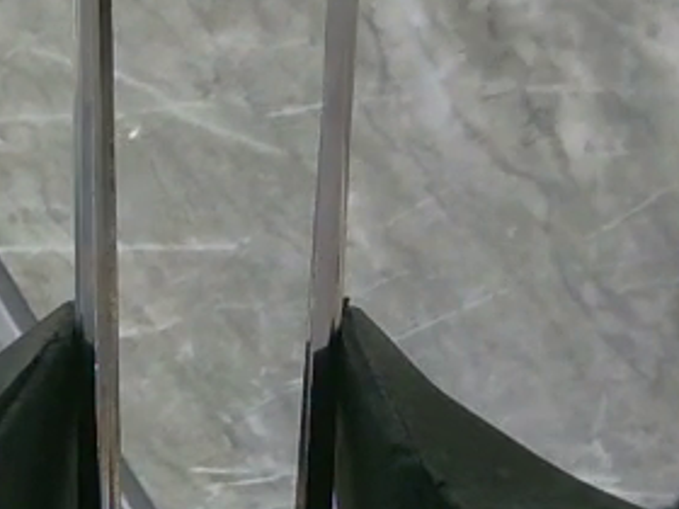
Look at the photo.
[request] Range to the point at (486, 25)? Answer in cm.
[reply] 30.7
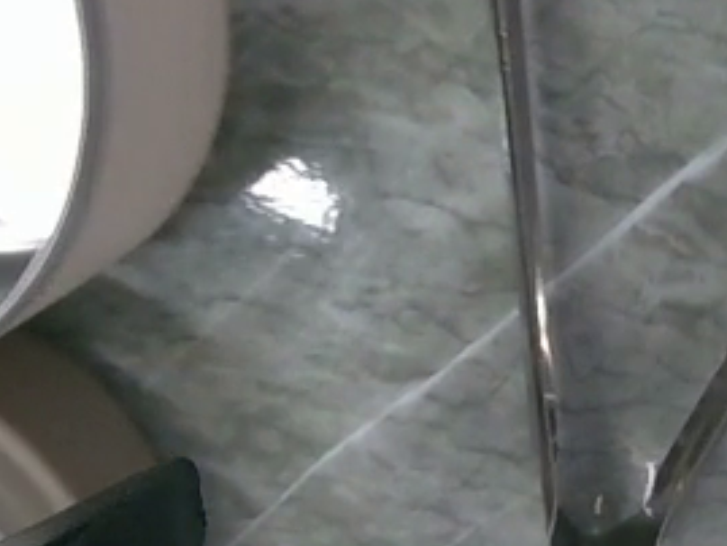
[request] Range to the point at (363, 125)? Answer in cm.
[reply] 22.0
